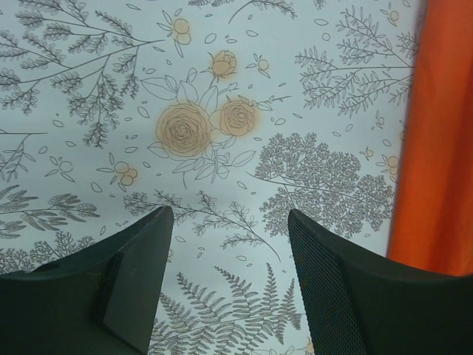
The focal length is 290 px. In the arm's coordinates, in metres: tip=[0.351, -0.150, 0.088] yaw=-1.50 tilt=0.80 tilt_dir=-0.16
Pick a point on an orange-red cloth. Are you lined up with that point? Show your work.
Orange-red cloth: at (432, 222)
Where the gripper would land if lowered straight down: (207, 194)
Error right in the picture ≈ 0.198 m
Error up in the picture ≈ -0.030 m
Picture right, in the arm's axes = (cos(yaw), sin(yaw)) = (cos(-1.50), sin(-1.50)) = (0.071, -0.997)
Picture up, in the arm's axes = (-sin(yaw), cos(yaw)) = (0.997, 0.071)
Move = error right × picture right + error up × picture up = 0.198 × (0.071, -0.997) + (-0.030) × (0.997, 0.071) = (-0.016, -0.200) m
New position = tip + move = (0.351, -0.150) + (-0.016, -0.200) = (0.335, -0.350) m
Length of the move = √((-0.016)² + (-0.200)²) = 0.201 m
Lined up (within 0.02 m)? 0.201 ≥ 0.02, so no
